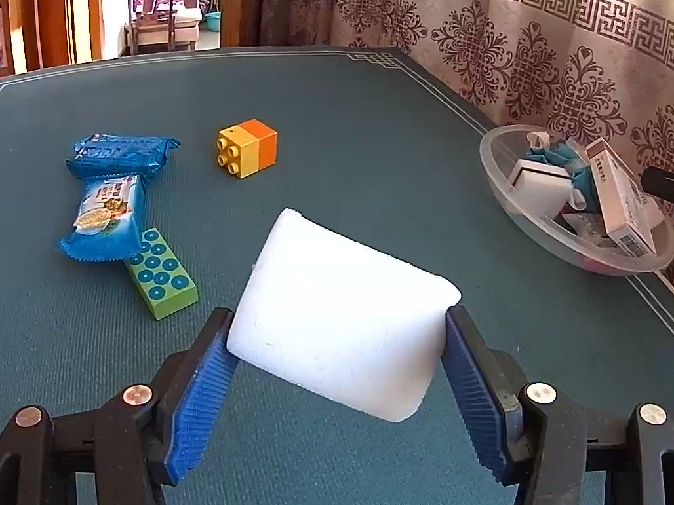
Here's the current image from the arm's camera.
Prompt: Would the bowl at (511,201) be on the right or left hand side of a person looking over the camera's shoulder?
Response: right

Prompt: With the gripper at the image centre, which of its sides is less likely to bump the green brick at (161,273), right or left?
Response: right

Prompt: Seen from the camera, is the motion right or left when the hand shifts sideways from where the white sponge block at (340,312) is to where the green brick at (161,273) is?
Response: left

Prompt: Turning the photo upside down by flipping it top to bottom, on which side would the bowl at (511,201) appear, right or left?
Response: right

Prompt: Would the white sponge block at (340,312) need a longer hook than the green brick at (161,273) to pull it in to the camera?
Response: no

